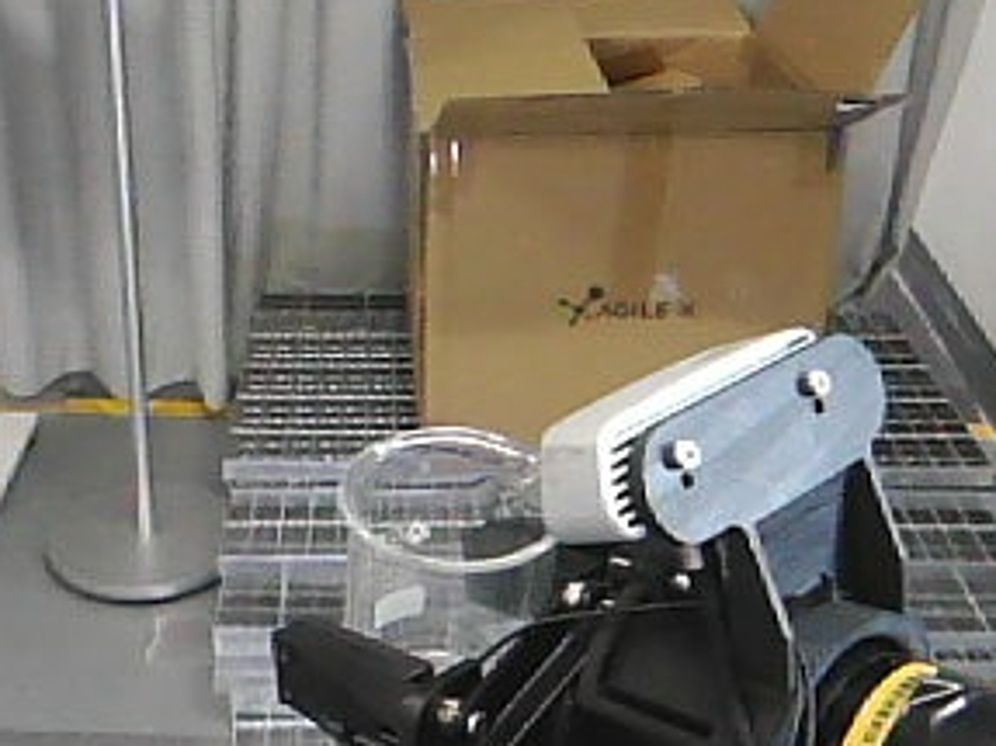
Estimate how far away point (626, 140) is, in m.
2.021
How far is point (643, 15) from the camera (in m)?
2.439
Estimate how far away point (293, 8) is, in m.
2.625
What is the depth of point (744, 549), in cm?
33.1
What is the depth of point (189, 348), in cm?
278.1
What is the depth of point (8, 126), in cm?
261.2
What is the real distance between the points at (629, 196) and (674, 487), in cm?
175.9
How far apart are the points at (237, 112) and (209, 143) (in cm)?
6.5
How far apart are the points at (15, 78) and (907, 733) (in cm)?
242.7
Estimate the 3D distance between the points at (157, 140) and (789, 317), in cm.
107.7
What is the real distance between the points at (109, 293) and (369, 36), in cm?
58.7
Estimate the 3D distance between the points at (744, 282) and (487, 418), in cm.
36.0
